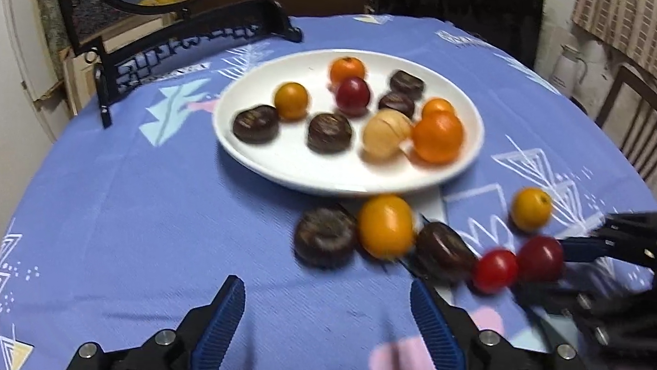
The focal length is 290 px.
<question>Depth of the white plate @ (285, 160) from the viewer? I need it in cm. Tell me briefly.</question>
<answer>The distance between the lens and the white plate @ (285, 160) is 23.3cm.</answer>
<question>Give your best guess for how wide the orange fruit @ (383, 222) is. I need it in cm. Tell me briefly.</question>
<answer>To fit around the orange fruit @ (383, 222), the fingers should spread 3.4cm.</answer>
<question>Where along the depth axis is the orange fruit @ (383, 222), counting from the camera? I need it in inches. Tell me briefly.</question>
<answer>The estimated depth of the orange fruit @ (383, 222) from the camera is 6.5in.</answer>
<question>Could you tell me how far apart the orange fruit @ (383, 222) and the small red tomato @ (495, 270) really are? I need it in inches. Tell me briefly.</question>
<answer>As the crow flies, the orange fruit @ (383, 222) to the small red tomato @ (495, 270) is 3.0in.</answer>
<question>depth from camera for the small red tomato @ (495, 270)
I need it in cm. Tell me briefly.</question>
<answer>Looking through the camera, the small red tomato @ (495, 270) is about 14.7cm away.</answer>
